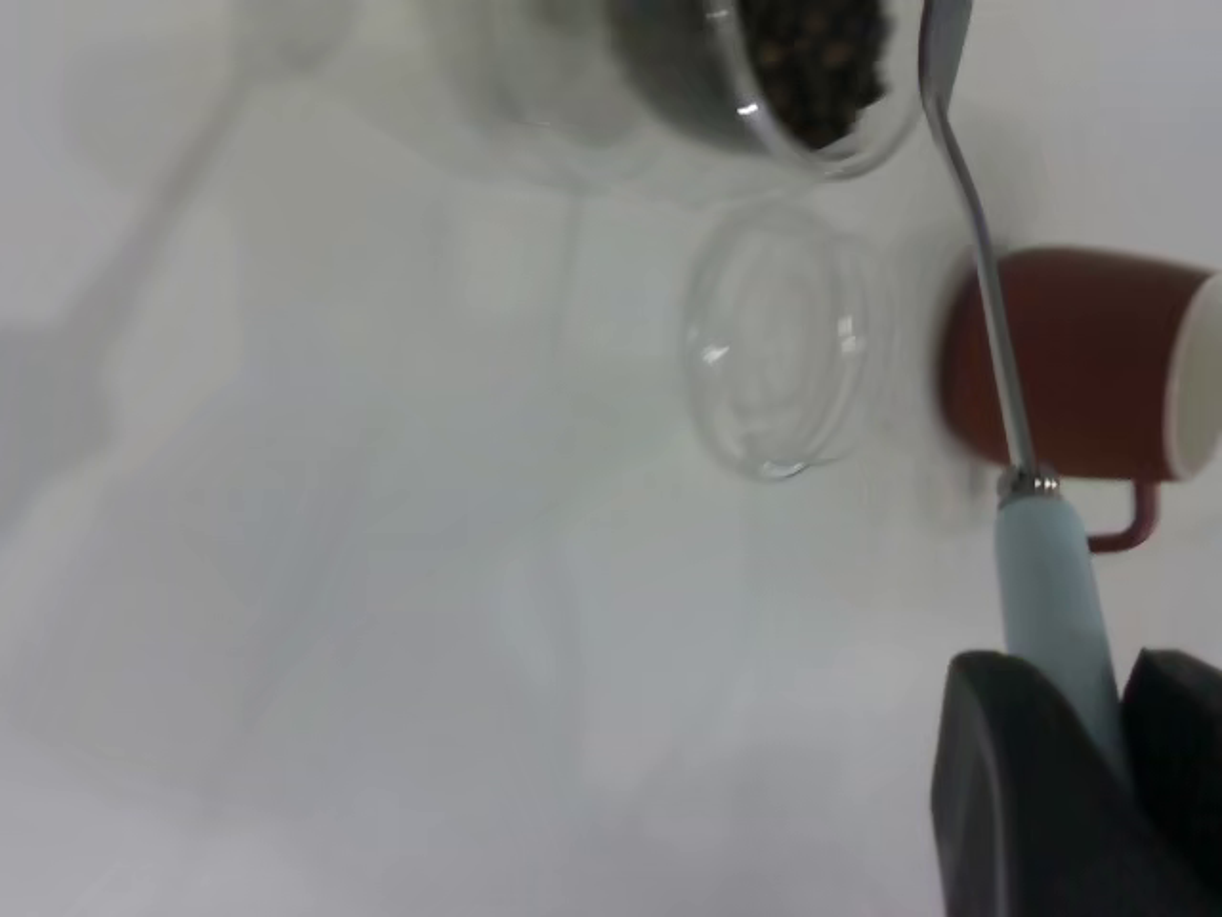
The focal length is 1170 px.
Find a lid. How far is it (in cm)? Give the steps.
Pixel: (772, 363)
Endpoints: (766, 479), (799, 204)
Size in the image = √((799 − 766)² + (479 − 204)²) = 277 px
True size ≈ 9.1 cm
Depth = focal length × true size ÷ size in the image = 1170 × 9.1 ÷ 277 = 38.4 cm
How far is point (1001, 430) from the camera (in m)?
0.448
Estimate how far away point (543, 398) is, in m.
0.315
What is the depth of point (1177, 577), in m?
0.755
